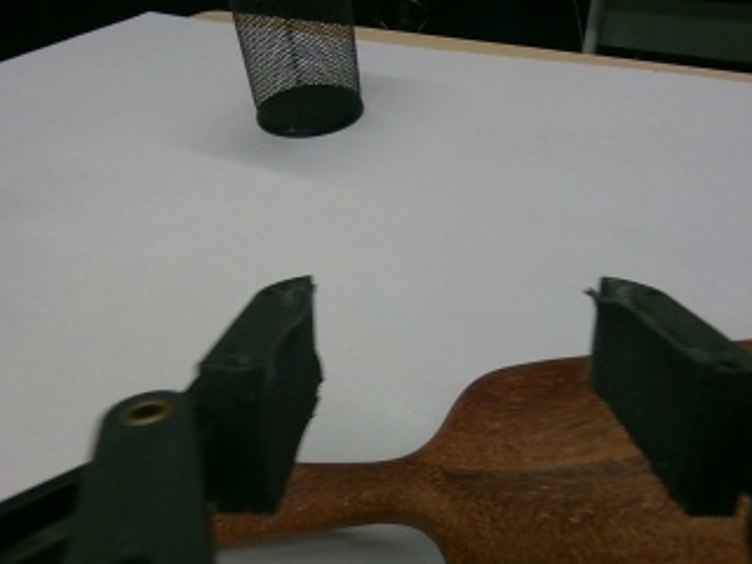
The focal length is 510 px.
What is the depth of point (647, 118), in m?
0.368
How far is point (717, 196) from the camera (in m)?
0.292
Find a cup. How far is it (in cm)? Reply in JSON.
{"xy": [294, 31], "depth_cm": 32.2}
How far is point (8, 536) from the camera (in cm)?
6.0
